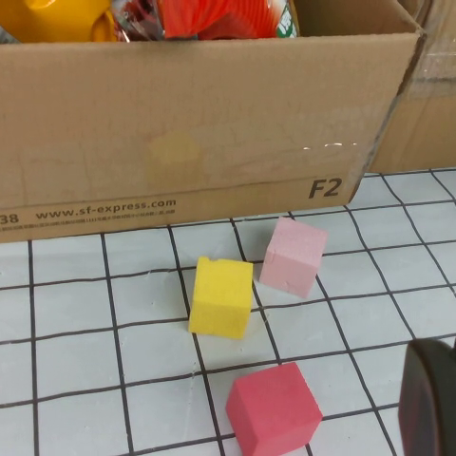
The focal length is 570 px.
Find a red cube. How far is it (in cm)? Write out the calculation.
Position in the image: (275, 415)
Endpoints: (233, 426), (313, 396)
Span in the image = sqrt((313 - 233)^2 + (426 - 396)^2) = 85 px
Physical span: about 4.9 cm
Distance from the camera = focal length * physical span / span in the image = 570 * 4.9 / 85 = 32.9 cm
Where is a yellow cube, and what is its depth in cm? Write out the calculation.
Position in the image: (220, 313)
Endpoints: (217, 335), (227, 260)
Span in the image = sqrt((227 - 217)^2 + (335 - 260)^2) = 76 px
Physical span: about 5.0 cm
Distance from the camera = focal length * physical span / span in the image = 570 * 5.0 / 76 = 37.5 cm
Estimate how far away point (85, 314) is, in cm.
38.1
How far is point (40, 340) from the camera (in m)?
0.364
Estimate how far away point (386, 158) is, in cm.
50.4
